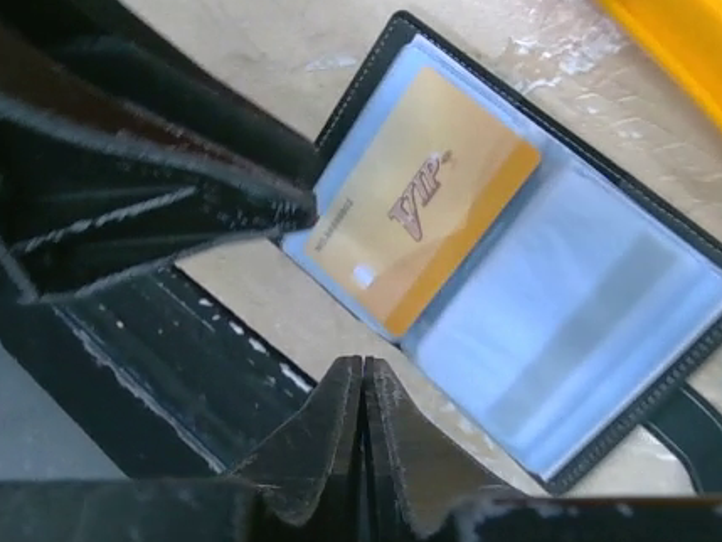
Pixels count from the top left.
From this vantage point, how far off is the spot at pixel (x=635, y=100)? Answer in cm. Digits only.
21.5
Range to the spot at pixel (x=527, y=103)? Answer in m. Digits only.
0.227
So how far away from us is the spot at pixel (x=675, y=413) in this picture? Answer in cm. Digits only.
21.5
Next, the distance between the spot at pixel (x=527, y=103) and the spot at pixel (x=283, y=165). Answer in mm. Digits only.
90
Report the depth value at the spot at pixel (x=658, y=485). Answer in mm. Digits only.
223
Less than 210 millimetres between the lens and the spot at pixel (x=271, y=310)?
no
